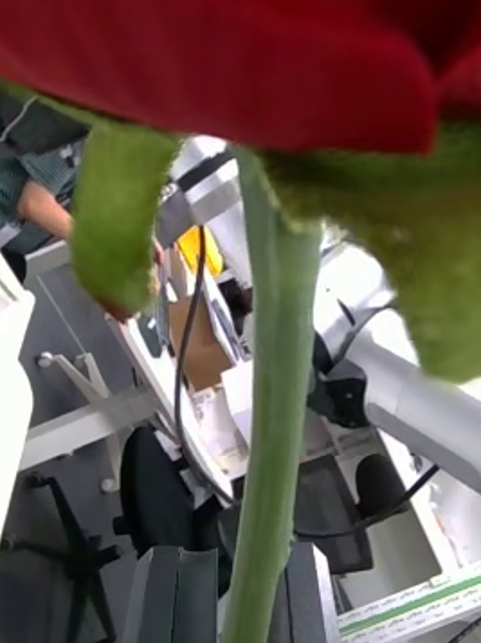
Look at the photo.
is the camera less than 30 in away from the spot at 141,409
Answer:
no
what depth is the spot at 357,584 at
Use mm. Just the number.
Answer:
3178
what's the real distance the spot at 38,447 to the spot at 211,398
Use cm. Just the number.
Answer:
42.8
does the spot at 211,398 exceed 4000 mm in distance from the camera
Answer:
no
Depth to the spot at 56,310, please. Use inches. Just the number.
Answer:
142.9
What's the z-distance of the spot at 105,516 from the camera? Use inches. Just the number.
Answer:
125.6
